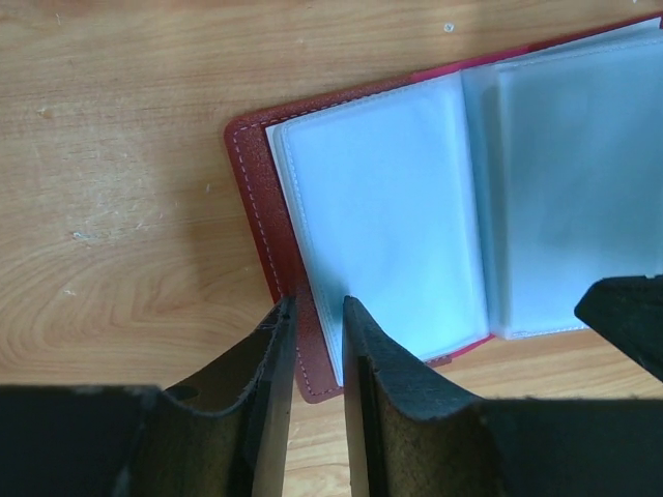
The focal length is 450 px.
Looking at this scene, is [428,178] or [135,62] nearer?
[135,62]

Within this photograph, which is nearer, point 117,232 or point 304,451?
point 117,232

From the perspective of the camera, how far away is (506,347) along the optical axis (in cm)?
18.6

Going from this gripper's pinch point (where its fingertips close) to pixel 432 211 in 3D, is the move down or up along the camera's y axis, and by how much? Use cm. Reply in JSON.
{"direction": "up", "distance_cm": 3.1}

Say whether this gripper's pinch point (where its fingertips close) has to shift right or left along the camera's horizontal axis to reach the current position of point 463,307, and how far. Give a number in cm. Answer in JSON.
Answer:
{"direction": "right", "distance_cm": 5.3}

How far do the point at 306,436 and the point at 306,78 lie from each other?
0.427 ft

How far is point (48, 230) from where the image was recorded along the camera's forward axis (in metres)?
0.126

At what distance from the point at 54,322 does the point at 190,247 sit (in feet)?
0.155

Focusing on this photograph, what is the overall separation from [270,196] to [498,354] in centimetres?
11.8

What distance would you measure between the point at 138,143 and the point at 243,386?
83mm

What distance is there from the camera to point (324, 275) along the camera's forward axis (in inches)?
5.72

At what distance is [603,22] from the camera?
15.2 cm

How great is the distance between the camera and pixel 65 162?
0.401 feet

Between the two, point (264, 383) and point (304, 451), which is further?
point (304, 451)

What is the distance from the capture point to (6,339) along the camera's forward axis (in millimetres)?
132

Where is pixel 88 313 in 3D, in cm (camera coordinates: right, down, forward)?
(-7.5, 2.0, 13.6)

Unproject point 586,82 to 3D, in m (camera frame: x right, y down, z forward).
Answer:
(0.078, -0.051, 0.138)

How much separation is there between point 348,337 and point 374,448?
5.5 centimetres

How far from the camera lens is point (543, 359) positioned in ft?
0.637

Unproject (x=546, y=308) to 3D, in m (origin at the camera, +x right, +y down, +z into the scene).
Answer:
(0.077, 0.021, 0.162)

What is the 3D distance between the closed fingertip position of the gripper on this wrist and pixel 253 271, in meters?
0.024

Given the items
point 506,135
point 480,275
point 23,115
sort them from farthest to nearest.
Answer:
point 480,275, point 506,135, point 23,115

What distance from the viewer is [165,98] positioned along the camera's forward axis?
12.4 centimetres

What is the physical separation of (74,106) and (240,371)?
8.8 centimetres

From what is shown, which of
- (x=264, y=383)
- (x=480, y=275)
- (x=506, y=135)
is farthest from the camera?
(x=480, y=275)

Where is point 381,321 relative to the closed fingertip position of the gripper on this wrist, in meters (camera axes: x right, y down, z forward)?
(0.022, 0.006, 0.006)

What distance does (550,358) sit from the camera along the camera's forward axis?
0.640 feet
